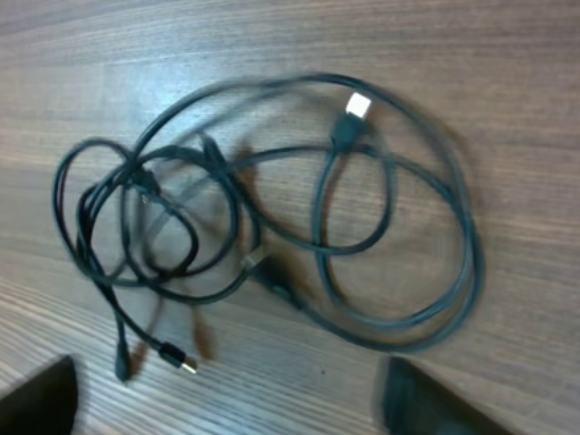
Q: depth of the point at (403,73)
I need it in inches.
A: 11.0 in
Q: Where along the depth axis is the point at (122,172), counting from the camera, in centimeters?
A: 35.2 cm
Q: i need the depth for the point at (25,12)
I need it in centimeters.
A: 40.4 cm
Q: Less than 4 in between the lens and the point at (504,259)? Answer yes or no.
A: No
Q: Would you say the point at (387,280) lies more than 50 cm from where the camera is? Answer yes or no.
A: No
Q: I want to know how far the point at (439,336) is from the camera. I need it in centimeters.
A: 26.9 cm
